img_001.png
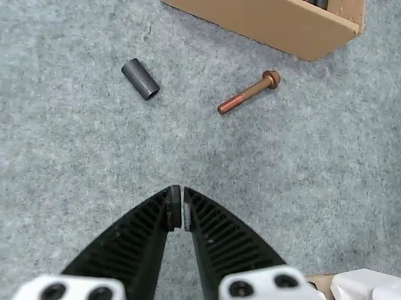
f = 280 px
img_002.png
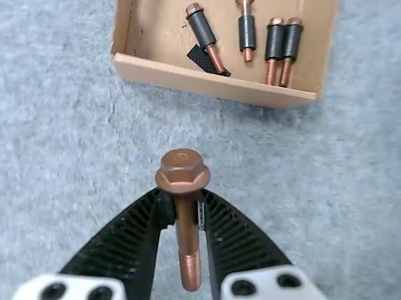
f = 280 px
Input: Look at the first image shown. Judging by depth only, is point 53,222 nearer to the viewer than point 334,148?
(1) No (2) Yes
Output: 2
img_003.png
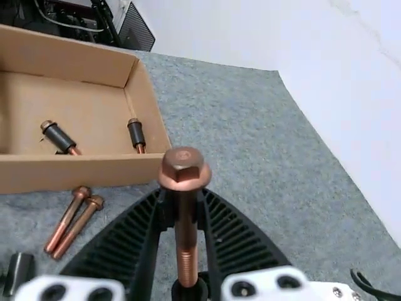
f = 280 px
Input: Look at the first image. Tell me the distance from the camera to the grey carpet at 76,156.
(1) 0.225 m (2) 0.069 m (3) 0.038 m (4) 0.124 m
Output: 1
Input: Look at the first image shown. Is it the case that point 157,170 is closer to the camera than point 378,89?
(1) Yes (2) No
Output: 1
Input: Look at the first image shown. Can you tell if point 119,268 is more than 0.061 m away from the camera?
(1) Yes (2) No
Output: 1
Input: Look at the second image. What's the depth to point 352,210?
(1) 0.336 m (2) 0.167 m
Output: 1
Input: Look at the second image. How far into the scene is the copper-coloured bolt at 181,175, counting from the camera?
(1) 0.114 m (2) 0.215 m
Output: 1
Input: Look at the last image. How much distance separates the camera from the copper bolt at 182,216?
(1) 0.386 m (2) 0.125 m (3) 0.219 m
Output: 2
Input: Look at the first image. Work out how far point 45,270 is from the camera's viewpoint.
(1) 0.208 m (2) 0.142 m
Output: 1
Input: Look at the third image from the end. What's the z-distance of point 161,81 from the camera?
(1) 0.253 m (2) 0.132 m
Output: 1
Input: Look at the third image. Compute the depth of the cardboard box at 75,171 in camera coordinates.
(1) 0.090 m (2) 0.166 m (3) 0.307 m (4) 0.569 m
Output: 3
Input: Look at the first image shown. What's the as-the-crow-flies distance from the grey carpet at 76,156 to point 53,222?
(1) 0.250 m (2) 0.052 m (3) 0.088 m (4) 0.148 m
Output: 2
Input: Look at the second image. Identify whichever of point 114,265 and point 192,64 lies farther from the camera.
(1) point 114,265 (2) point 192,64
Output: 2
